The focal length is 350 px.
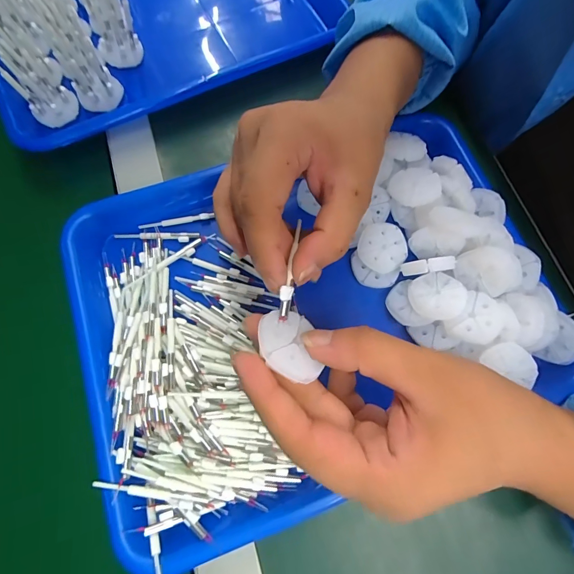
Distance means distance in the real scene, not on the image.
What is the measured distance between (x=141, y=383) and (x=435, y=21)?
330 mm

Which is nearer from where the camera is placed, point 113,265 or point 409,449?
point 409,449

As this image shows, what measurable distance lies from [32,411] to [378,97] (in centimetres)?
81.6

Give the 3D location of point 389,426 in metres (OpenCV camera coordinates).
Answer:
(0.046, 0.061, 0.160)

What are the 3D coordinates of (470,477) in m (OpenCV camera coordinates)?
(0.076, 0.079, 0.153)

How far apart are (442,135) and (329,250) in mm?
193

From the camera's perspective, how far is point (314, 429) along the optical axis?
155 millimetres

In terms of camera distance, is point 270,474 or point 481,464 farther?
point 270,474

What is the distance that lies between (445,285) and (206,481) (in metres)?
0.20

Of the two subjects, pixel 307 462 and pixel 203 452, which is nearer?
pixel 307 462

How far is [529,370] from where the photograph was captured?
0.775ft

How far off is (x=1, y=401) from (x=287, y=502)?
2.322ft

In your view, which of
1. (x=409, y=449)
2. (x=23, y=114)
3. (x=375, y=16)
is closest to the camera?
(x=409, y=449)

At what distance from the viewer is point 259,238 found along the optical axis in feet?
0.56

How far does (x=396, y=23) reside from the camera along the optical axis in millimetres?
233

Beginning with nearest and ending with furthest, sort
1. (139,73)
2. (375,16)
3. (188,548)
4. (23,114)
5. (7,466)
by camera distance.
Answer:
(188,548), (375,16), (23,114), (139,73), (7,466)

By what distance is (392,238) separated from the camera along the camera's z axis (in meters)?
0.27

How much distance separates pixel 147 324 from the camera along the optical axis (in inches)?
9.95

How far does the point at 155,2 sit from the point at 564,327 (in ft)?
1.56

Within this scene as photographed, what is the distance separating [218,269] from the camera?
0.908 feet

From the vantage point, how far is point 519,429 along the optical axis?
0.564 ft

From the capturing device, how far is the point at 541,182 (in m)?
0.29

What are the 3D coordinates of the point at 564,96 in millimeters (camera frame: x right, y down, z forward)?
(189, -130, 230)
